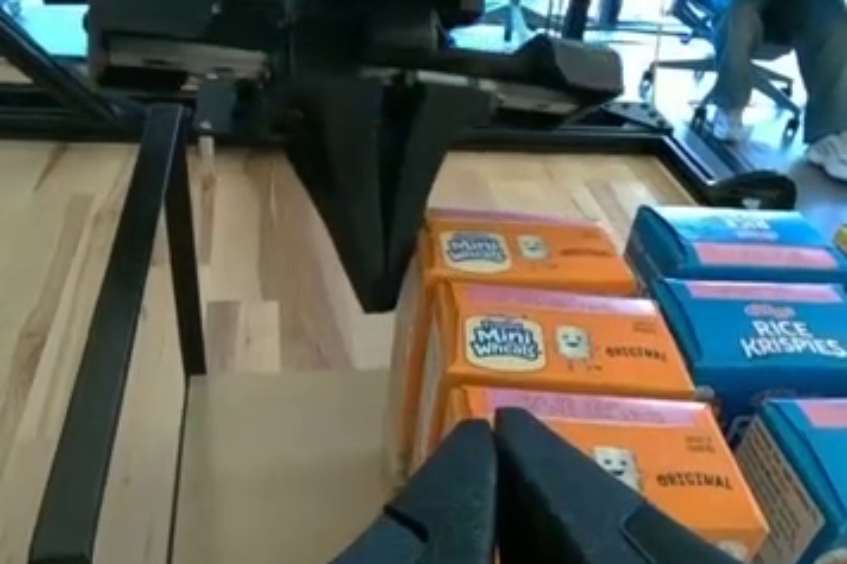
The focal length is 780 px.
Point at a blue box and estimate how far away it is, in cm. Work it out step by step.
Location: (703, 243)
Endpoints: (629, 245), (831, 245)
Apparent size = 831 - 629 = 202 px
True size: about 7.4 cm
Distance = focal length * true size / apparent size = 780 * 7.4 / 202 = 28.6 cm
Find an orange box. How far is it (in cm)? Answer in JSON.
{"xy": [507, 248], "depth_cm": 26.1}
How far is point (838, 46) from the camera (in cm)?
296.7
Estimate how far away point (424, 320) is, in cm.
24.8
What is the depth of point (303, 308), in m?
0.50
